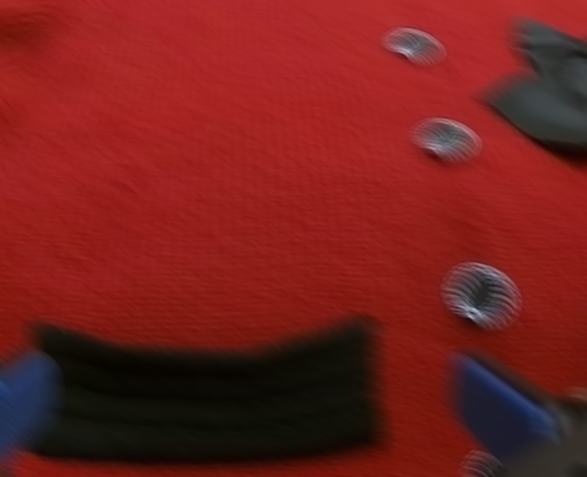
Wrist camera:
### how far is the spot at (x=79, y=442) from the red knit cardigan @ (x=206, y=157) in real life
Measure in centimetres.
Estimated: 12.4 centimetres.

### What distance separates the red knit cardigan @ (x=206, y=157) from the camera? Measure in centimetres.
The depth is 25.1 centimetres.

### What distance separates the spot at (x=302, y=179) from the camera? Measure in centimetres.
Around 24.5 centimetres.

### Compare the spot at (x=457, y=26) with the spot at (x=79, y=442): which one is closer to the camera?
Pretty sure it's the spot at (x=79, y=442).

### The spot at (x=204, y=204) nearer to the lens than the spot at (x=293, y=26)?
yes

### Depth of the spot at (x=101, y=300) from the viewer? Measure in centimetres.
Its depth is about 21.1 centimetres.

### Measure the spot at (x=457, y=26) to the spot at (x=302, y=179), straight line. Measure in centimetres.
15.4 centimetres

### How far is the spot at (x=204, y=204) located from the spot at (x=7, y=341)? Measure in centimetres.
It comes to 9.1 centimetres.

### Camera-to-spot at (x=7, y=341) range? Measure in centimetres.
Estimated at 19.9 centimetres.

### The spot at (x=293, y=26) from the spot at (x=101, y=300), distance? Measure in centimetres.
Approximately 18.4 centimetres.

